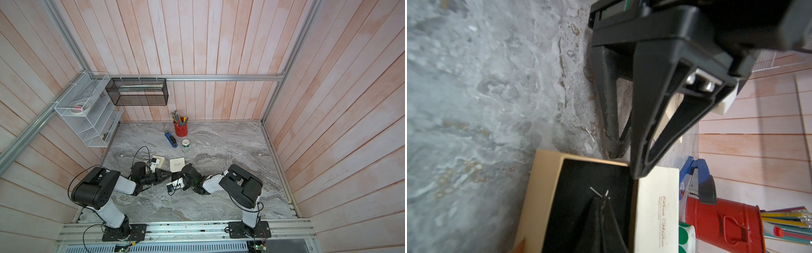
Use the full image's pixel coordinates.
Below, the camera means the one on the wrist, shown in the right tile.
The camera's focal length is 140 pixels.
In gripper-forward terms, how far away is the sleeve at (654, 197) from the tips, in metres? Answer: 0.022 m
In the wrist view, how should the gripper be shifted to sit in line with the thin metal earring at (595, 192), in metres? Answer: left: 0.004 m; up: 0.007 m
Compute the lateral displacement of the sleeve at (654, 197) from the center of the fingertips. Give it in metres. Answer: right: 0.045 m
